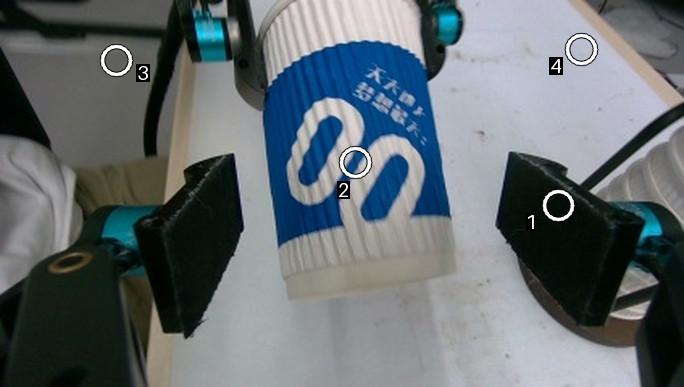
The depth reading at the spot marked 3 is fifty-two inches.
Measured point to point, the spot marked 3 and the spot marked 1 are sixty-four inches apart.
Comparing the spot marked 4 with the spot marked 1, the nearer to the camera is the spot marked 1.
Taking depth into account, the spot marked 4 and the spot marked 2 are nineteen inches apart.
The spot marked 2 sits four inches from the camera.
